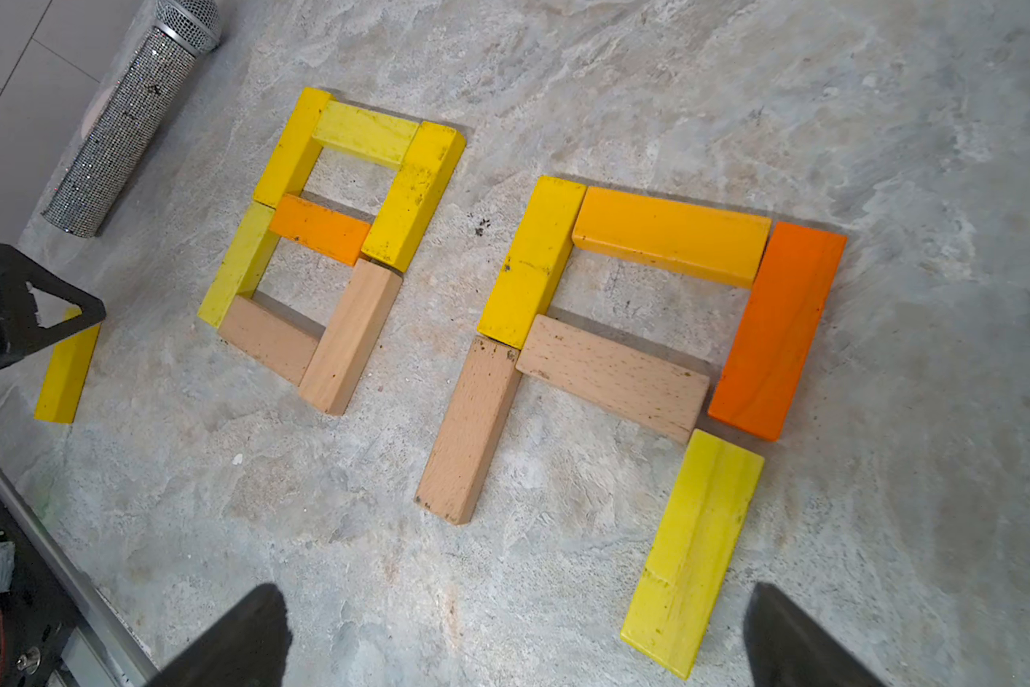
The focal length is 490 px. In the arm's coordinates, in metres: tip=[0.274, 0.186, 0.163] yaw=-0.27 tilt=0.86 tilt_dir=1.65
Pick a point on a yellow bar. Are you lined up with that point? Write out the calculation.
Yellow bar: at (690, 551)
Where the gripper would land, going straight down: (628, 547)
Error right in the image ≈ 0.028 m
Error up in the image ≈ 0.000 m
Image right, in the arm's axes = (cos(yaw), sin(yaw)) = (cos(-0.27), sin(-0.27)) = (0.964, -0.267)
Image up, in the arm's axes = (-sin(yaw), cos(yaw)) = (0.267, 0.964)
Move = error right * image right + error up * image up = 0.028 * (0.964, -0.267) + 0.000 * (0.267, 0.964) = (0.027, -0.007) m
Goal = tip + move = (0.274, 0.186) + (0.027, -0.007) = (0.301, 0.179) m
Distance to move = sqrt(0.027^2 + (-0.007)^2) = 0.028 m
Lined up (within 0.02 m)? 0.028 >= 0.02, so no
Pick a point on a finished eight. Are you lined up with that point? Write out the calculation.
Finished eight: at (321, 229)
Where the gripper would land, going straight down: (628, 547)
Error right in the image ≈ -0.192 m
Error up in the image ≈ 0.183 m
Image right, in the arm's axes = (cos(yaw), sin(yaw)) = (cos(-0.27), sin(-0.27)) = (0.964, -0.267)
Image up, in the arm's axes = (-sin(yaw), cos(yaw)) = (0.267, 0.964)
Move = error right * image right + error up * image up = -0.192 * (0.964, -0.267) + 0.183 * (0.267, 0.964) = (-0.136, 0.228) m
Goal = tip + move = (0.274, 0.186) + (-0.136, 0.228) = (0.138, 0.414) m
Distance to move = sqrt((-0.136)^2 + 0.228^2) = 0.265 m
Lined up (within 0.02 m)? 0.265 >= 0.02, so no
